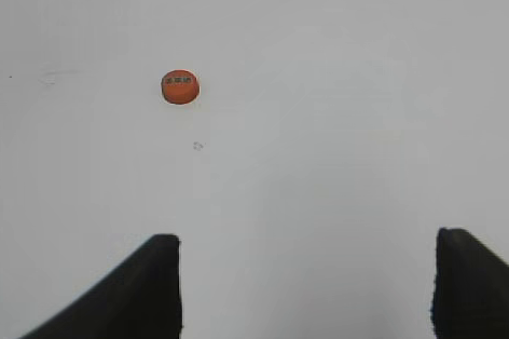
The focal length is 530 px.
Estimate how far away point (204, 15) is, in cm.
48.3
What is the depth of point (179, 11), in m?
0.484
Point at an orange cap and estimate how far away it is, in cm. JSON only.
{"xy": [180, 84], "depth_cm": 42.0}
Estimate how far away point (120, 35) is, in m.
0.464
